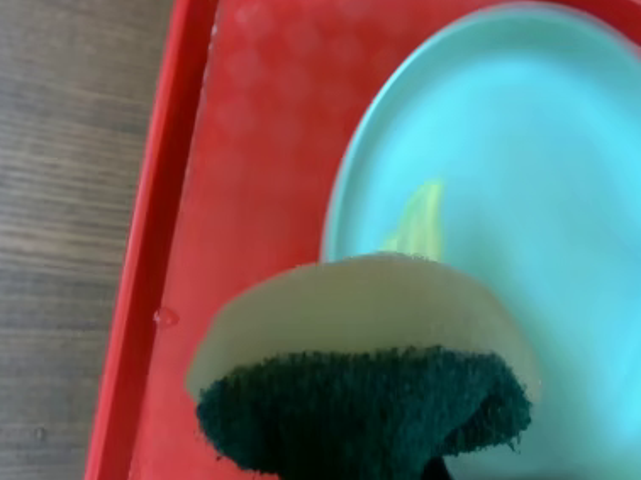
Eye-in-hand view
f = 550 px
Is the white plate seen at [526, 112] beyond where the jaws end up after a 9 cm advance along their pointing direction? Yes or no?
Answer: yes
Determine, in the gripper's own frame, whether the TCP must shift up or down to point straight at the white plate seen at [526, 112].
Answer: up
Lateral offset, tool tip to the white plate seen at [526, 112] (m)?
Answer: right 0.065 m
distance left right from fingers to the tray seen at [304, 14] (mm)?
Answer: left 24 mm
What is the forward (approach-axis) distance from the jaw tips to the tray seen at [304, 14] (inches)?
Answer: 5.9 in
